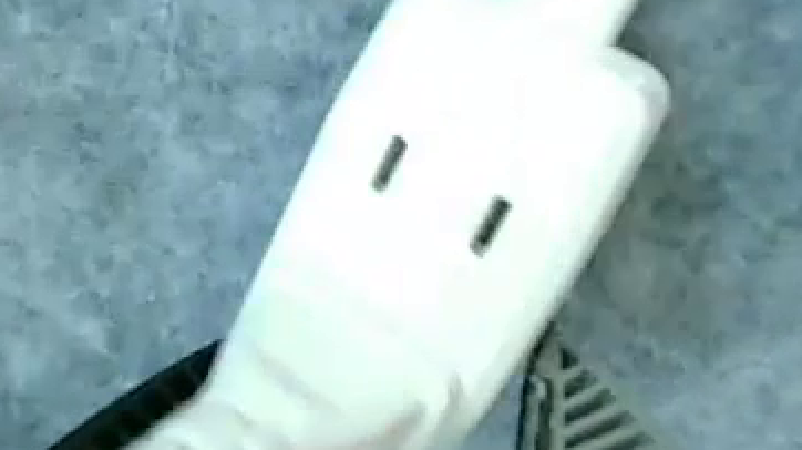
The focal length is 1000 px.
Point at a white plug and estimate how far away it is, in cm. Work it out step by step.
Pixel: (486, 134)
Endpoints: (287, 206), (521, 354)
Span in pixels = √((521 - 287)² + (354 - 206)²) = 277 px
Real span ≈ 3.0 cm
Depth = focal length × real span / span in pixels = 1000 × 3.0 / 277 = 10.8 cm
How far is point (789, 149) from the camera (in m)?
0.126
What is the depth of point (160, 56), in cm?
11.6
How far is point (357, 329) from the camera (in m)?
0.109
